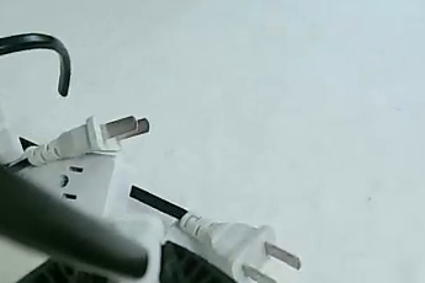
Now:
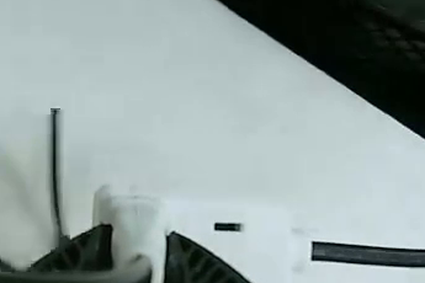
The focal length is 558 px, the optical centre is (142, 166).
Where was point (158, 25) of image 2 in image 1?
out of view
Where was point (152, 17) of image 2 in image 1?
out of view
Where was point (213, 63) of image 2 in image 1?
out of view
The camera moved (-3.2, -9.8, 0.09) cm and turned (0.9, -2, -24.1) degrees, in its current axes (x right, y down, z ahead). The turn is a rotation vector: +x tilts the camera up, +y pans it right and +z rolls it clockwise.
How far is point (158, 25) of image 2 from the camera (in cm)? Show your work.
Match in image 1: out of view, so can't triangulate
Depth ≈ 42.6 cm
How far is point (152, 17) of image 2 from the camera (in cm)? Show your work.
Match in image 1: out of view, so can't triangulate
Depth ≈ 42.9 cm
